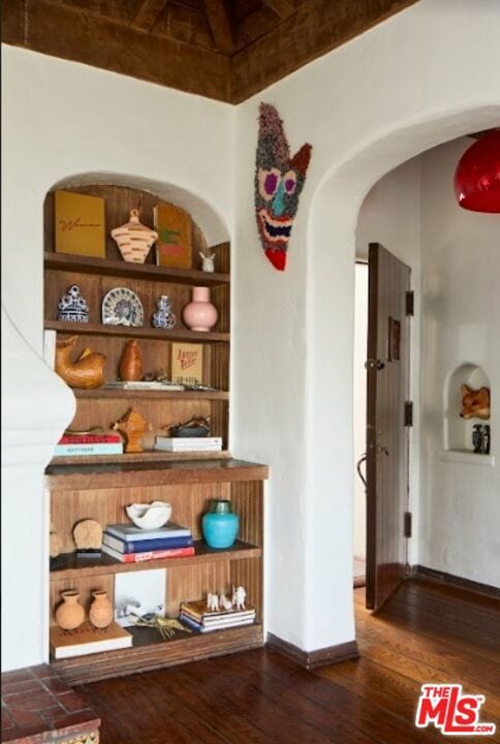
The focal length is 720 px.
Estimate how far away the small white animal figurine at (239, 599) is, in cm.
327.9
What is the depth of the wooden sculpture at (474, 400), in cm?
426.2
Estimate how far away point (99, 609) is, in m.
2.986
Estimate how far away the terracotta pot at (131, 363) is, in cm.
331.1
